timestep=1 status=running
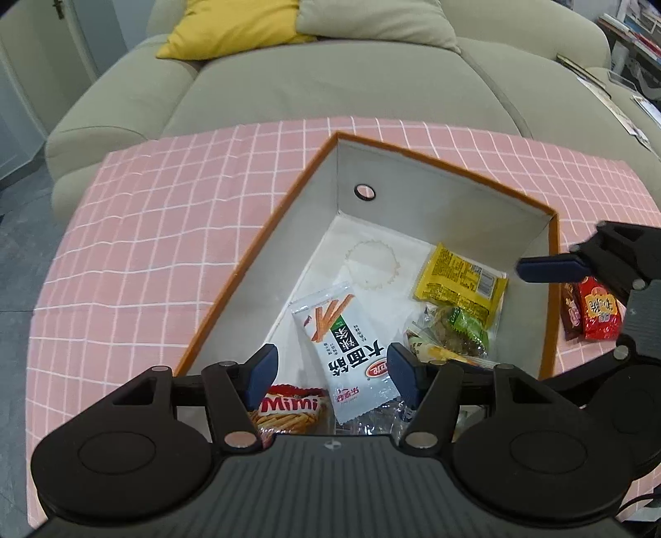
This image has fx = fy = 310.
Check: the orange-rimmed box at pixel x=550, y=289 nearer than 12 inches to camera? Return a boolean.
True
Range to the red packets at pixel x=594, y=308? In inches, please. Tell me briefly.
I'd say 10.2 inches.
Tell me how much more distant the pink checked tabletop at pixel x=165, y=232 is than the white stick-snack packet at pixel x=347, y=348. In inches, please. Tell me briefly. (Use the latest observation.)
The gap is 4.3 inches.
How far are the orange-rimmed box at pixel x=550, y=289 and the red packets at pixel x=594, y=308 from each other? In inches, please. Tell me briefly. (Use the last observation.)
About 6.5 inches, straight-line.
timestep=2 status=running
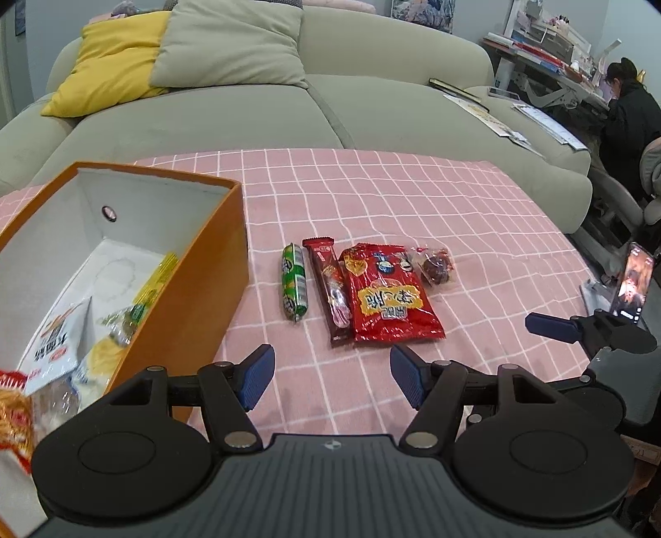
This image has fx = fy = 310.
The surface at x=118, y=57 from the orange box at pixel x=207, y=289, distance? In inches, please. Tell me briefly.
About 35.7 inches, straight-line.
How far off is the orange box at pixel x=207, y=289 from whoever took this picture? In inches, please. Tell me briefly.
The depth is 7.9 inches.
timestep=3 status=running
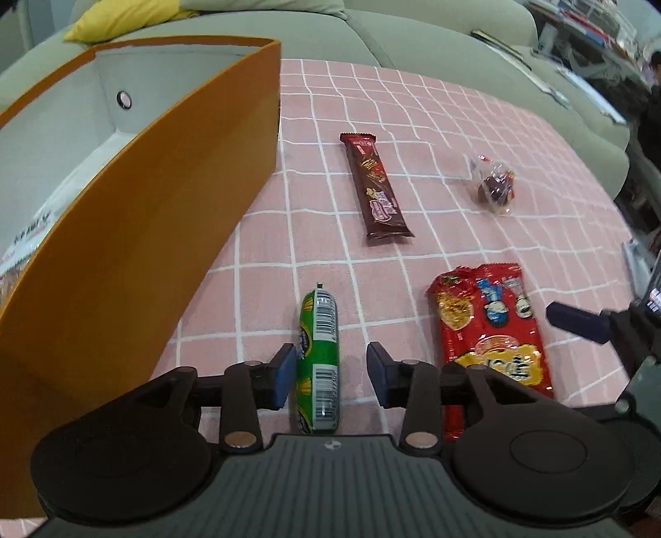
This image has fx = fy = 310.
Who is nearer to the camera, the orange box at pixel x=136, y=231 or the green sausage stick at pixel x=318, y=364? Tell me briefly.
That's the orange box.
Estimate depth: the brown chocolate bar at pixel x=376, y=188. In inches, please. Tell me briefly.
That's 9.3 inches.
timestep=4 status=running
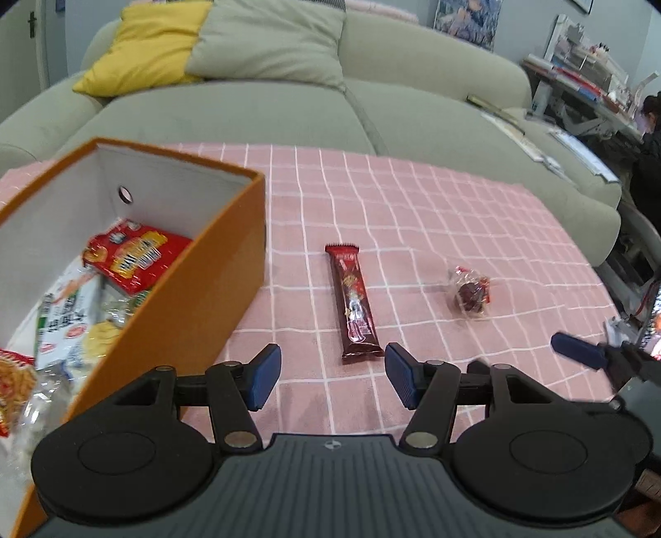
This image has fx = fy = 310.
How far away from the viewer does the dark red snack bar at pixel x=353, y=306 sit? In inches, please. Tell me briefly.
Depth: 10.5 inches.
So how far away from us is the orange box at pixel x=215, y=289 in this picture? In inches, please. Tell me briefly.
That's 7.3 inches.
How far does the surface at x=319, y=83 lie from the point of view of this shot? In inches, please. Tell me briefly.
Close to 28.5 inches.
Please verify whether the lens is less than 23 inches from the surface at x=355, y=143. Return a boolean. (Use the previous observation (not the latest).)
True
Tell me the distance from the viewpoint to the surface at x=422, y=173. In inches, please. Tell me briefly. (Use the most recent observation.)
18.9 inches or so.
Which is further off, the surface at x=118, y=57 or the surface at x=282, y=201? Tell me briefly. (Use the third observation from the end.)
The more distant is the surface at x=118, y=57.
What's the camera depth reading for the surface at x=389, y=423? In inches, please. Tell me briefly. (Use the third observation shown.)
Roughly 6.4 inches.
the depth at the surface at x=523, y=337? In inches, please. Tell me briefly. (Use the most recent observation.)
Roughly 11.4 inches.
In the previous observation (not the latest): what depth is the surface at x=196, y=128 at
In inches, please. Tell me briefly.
It's roughly 4.7 inches from the lens.
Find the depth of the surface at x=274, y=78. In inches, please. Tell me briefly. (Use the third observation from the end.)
It's about 28.0 inches away.
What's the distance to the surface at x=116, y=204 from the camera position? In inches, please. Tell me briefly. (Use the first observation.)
I'd estimate 14.7 inches.
